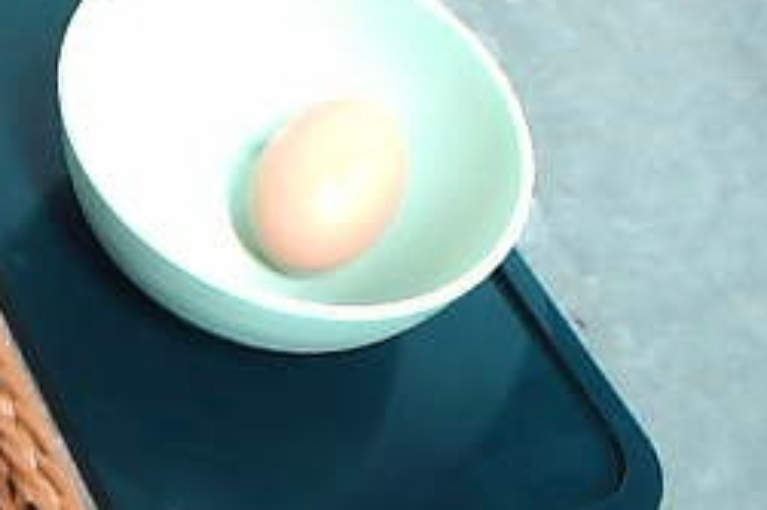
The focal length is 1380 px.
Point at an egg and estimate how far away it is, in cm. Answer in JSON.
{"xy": [328, 178], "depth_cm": 41.2}
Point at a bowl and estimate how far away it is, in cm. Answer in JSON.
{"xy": [212, 35], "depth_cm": 43.4}
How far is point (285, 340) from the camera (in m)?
0.37
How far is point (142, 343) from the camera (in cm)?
39.9
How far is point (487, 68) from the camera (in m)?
0.42
